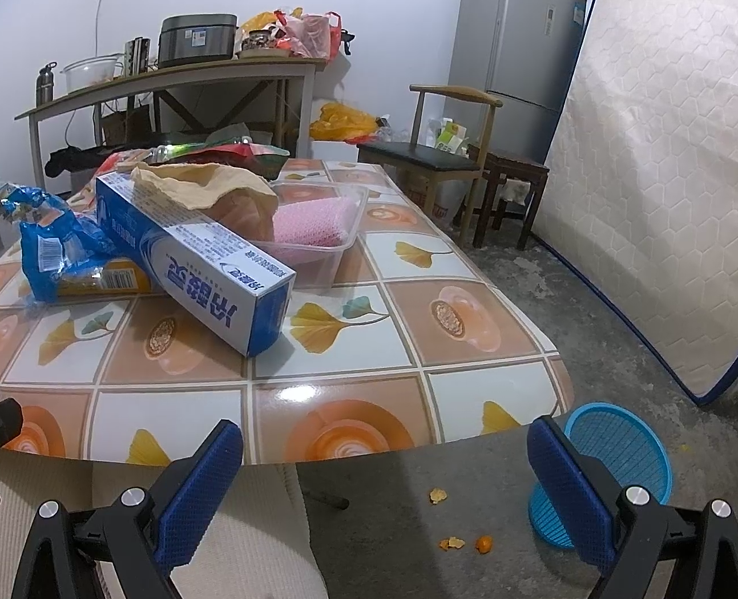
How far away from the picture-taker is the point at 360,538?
19.99 inches

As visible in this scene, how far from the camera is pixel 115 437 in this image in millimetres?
144

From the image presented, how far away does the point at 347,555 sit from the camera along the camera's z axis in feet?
1.568

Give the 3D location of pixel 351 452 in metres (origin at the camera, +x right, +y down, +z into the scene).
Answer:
(-0.009, 0.078, 0.169)

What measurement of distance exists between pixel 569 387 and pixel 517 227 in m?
1.885

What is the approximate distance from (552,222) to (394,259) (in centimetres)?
170.0

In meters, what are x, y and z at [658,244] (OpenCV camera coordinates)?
(1.137, -0.247, 1.029)

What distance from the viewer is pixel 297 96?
1844mm

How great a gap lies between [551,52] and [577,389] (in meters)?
1.854

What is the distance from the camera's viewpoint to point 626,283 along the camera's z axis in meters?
1.199

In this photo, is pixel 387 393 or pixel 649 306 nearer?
pixel 387 393

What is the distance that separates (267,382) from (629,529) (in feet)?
0.595

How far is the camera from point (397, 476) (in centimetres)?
62.2

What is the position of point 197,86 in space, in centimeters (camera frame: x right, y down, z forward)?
(-100.0, -125.7, 160.1)

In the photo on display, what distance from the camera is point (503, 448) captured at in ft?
2.269

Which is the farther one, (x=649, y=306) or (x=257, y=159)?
(x=649, y=306)

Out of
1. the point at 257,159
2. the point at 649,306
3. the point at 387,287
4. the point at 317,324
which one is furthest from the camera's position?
the point at 649,306

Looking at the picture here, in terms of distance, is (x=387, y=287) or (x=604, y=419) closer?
(x=387, y=287)

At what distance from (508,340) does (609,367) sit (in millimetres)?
1017

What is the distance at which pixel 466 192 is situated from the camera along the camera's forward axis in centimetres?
160.7

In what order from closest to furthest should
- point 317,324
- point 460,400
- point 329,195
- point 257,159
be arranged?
point 460,400
point 317,324
point 257,159
point 329,195

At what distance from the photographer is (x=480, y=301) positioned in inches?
10.98

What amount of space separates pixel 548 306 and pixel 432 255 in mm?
1087
